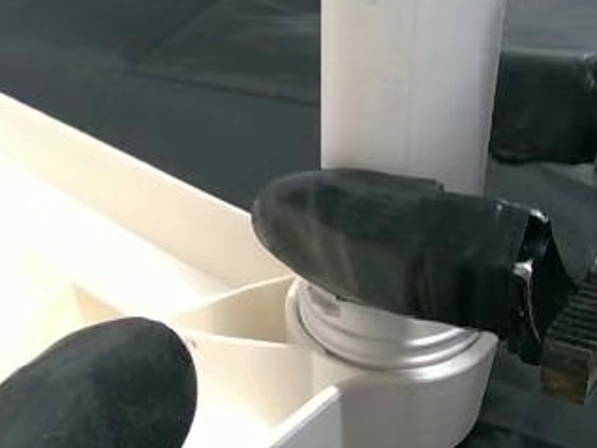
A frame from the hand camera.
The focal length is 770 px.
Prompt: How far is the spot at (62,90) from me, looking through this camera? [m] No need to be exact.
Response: 0.35 meters

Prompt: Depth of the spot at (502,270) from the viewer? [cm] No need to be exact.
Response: 13 centimeters

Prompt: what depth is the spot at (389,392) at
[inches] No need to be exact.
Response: 6 inches

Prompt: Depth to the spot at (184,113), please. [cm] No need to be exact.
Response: 33 centimeters

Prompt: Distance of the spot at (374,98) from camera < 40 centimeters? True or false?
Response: true

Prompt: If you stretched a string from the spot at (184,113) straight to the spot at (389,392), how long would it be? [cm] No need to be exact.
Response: 20 centimeters

